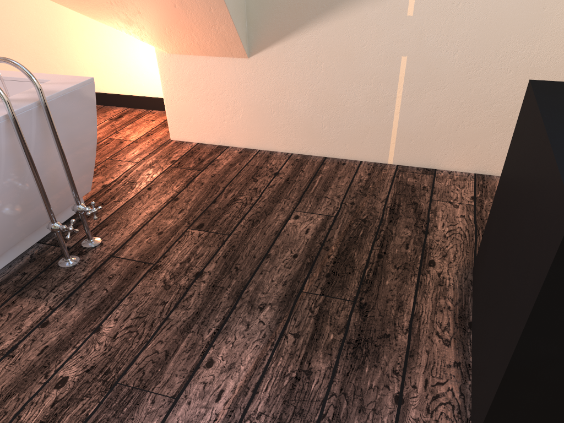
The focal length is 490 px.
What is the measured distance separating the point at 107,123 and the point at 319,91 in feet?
5.47

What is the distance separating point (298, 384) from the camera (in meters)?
1.53

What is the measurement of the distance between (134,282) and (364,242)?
3.27 feet

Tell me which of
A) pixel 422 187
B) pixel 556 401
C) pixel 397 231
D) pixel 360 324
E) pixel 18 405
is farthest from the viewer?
pixel 422 187

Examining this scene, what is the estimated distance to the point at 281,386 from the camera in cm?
152

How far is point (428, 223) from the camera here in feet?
7.51

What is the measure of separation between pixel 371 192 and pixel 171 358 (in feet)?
4.60

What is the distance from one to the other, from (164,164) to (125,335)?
55.9 inches

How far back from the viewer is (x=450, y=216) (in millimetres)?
2341

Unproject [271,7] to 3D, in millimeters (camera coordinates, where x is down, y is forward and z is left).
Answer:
(-1172, 2558, 53)

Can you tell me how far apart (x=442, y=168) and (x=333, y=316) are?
4.59 ft

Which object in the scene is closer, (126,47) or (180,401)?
(180,401)

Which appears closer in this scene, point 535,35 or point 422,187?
point 535,35

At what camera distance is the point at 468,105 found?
2.53 meters

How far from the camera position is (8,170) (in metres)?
1.78

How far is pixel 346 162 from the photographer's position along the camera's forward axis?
2.88 m

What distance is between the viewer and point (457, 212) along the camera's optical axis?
2370 mm

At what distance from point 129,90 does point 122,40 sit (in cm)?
37

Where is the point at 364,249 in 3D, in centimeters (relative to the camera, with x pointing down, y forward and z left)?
(8, 212, -36)

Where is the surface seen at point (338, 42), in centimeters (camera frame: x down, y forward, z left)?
(-99, 255, -29)

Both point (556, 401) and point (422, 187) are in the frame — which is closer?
point (556, 401)

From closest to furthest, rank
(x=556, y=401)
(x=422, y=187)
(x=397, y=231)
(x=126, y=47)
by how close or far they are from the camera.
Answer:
(x=556, y=401) → (x=397, y=231) → (x=422, y=187) → (x=126, y=47)

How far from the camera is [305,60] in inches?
105
